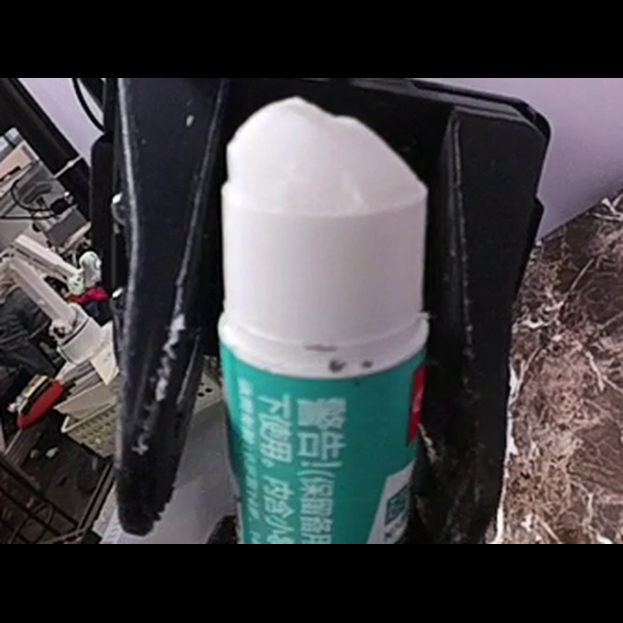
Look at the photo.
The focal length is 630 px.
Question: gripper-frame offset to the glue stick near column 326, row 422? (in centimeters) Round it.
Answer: It needs 0 centimetres right, 4 centimetres up and 2 centimetres back.

